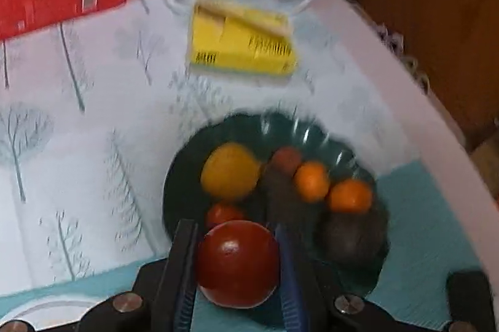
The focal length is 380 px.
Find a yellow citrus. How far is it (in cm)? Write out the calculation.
Pixel: (231, 171)
Opposite edges: (221, 201), (240, 145)
Size in pixels = sqrt((240 - 221)^2 + (201 - 145)^2) = 59 px
Actual size ≈ 5.6 cm
Distance = focal length * actual size / size in pixels = 380 * 5.6 / 59 = 36.1 cm
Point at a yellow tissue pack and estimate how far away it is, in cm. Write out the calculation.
Pixel: (241, 41)
Opposite edges: (191, 34), (292, 45)
Size in pixels = sqrt((292 - 191)^2 + (45 - 34)^2) = 102 px
Actual size ≈ 12.7 cm
Distance = focal length * actual size / size in pixels = 380 * 12.7 / 102 = 47.3 cm
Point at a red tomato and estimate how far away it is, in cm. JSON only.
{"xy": [237, 263], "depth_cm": 10.4}
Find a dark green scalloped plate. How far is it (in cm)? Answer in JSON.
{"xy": [191, 151], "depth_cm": 37.8}
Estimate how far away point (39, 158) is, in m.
0.35
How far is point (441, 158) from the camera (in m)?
0.50
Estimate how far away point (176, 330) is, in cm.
7.6
